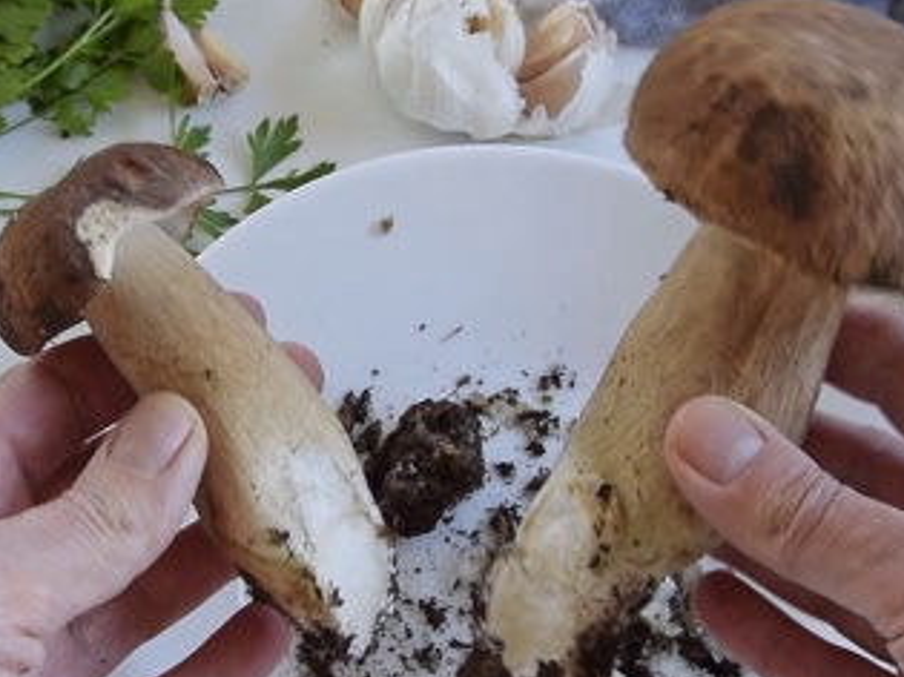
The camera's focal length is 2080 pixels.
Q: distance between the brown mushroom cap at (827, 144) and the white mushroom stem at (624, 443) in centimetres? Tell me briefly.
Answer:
About 8.5 centimeters.
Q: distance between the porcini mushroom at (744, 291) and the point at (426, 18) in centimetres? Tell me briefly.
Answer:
About 18.6 centimeters.
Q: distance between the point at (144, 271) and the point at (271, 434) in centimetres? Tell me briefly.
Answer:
About 4.4 centimeters.
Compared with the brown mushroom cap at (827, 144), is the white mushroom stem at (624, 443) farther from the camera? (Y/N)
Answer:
Y.
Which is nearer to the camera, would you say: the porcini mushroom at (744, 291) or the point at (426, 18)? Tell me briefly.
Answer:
the porcini mushroom at (744, 291)
